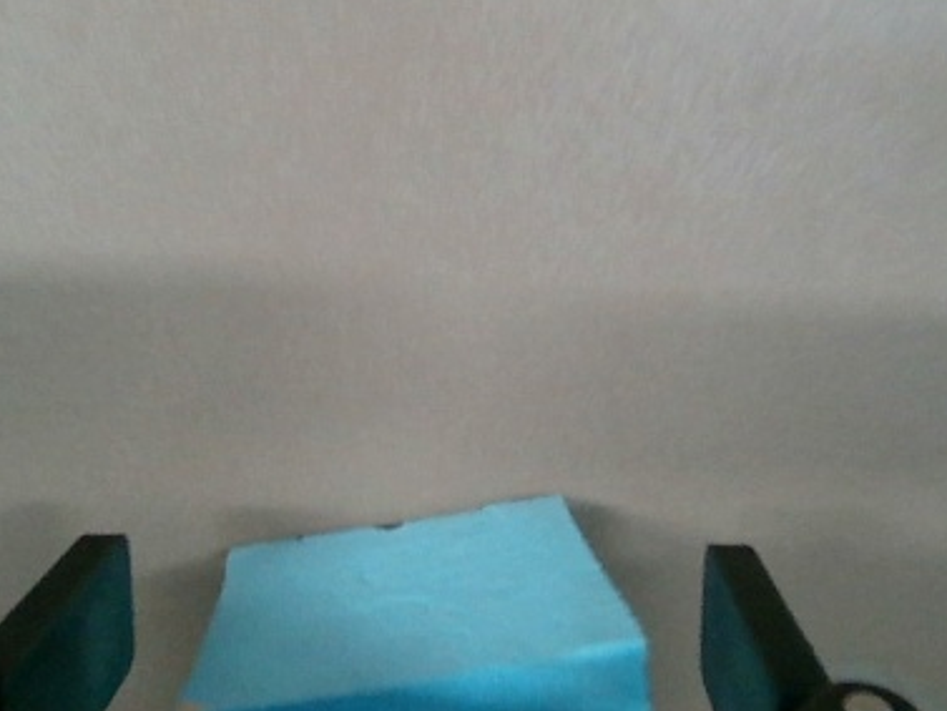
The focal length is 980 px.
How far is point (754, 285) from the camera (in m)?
0.183
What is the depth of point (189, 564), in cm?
17.4
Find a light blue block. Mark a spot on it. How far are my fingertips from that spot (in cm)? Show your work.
Where the fingertips would meet: at (419, 592), depth ~ 16.4 cm
Light blue block: at (430, 667), depth ~ 12.9 cm
Forward = object depth - fingertip depth = 12.9 - 16.4 = -3.5 cm
Right of the fingertips ~ 0.4 cm
Down from the fingertips ~ -0.3 cm
Straight-line distance = sqrt(forward**2 + right**2 + down**2) = sqrt((-3.5)**2 + 0.4**2 + (-0.3)**2) = 3.5 cm
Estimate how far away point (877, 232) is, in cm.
18.5
